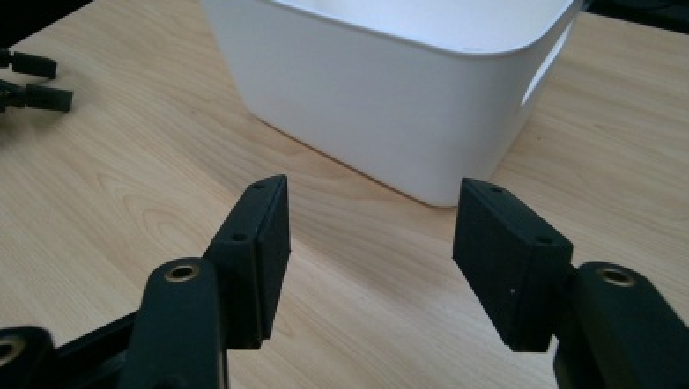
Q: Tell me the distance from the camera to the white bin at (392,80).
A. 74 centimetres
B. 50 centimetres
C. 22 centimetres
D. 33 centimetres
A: C. 22 centimetres
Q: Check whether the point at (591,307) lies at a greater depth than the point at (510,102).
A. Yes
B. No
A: B. No
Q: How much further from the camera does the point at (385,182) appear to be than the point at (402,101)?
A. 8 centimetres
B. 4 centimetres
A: A. 8 centimetres
